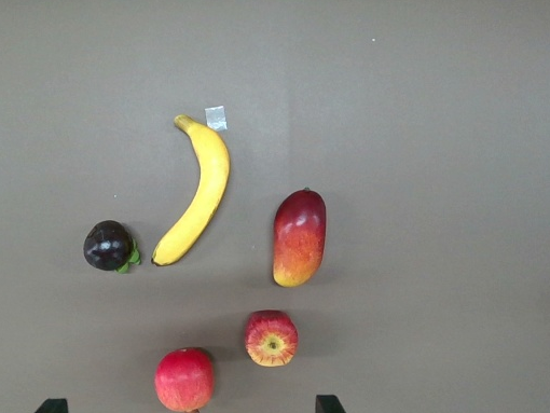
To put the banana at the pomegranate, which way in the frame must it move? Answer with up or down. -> down
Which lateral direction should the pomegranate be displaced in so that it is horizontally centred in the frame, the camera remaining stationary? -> right
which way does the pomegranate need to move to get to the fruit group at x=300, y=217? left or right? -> right
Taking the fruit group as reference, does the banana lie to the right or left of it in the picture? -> left
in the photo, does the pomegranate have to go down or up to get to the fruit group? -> up
